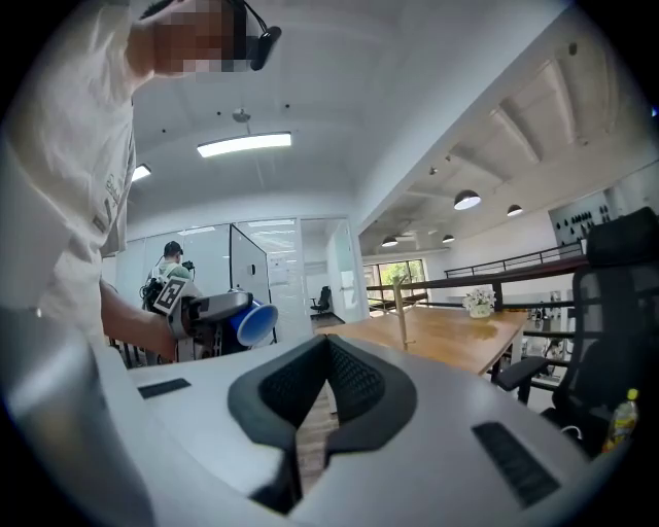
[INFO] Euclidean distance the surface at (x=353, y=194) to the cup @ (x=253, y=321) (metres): 3.17
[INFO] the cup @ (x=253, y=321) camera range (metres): 0.20
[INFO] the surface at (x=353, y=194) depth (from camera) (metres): 2.99
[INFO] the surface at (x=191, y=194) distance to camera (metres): 2.36
